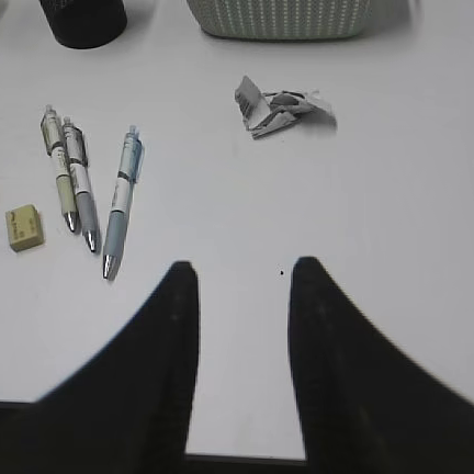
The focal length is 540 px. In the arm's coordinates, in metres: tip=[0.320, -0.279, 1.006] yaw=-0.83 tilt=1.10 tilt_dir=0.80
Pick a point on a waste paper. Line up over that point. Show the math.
Waste paper: pixel (279, 109)
Where the gripper would land: below the picture
Error right in the picture ≈ 0.011 m
Error up in the picture ≈ 0.266 m
Picture right, in the arm's axes = (cos(yaw), sin(yaw)) = (cos(-0.83), sin(-0.83)) = (0.675, -0.738)
Picture up, in the arm's axes = (-sin(yaw), cos(yaw)) = (0.738, 0.675)
Move = error right · picture right + error up · picture up = 0.011 · (0.675, -0.738) + 0.266 · (0.738, 0.675) = (0.204, 0.171) m
Target = tip + move = (0.320, -0.279) + (0.204, 0.171) = (0.524, -0.108) m
Distance to move = √(0.204² + 0.171²) = 0.266 m
Already lined up (within 0.02 m)? 0.266 ≥ 0.02, so no
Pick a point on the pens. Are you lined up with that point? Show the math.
Pens: pixel (79, 183)
Where the gripper would land: below the picture
Error right in the picture ≈ -0.144 m
Error up in the picture ≈ 0.208 m
Picture right, in the arm's axes = (cos(yaw), sin(yaw)) = (cos(-0.83), sin(-0.83)) = (0.675, -0.738)
Picture up, in the arm's axes = (-sin(yaw), cos(yaw)) = (0.738, 0.675)
Move = error right · picture right + error up · picture up = -0.144 · (0.675, -0.738) + 0.208 · (0.738, 0.675) = (0.056, 0.247) m
Target = tip + move = (0.320, -0.279) + (0.056, 0.247) = (0.376, -0.032) m
Distance to move = √(0.056² + 0.247²) = 0.253 m
Lined up (within 0.02 m)? 0.253 ≥ 0.02, so no
